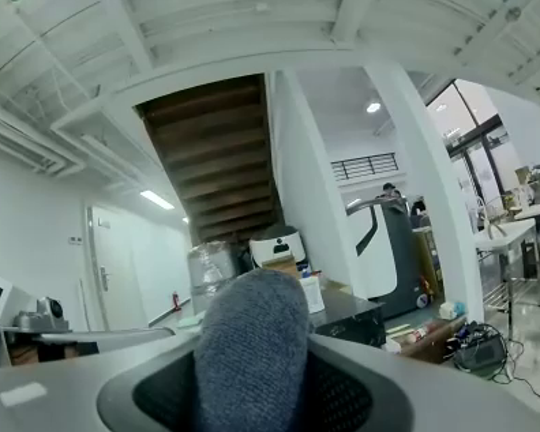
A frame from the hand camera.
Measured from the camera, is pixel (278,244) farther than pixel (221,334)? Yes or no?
Yes.
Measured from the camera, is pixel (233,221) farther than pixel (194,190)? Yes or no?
Yes.
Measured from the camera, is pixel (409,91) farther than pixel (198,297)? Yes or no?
No.
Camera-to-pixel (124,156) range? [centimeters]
234 cm.
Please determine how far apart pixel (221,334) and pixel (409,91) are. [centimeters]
216 cm.
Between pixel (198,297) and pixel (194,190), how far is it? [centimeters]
134 cm.
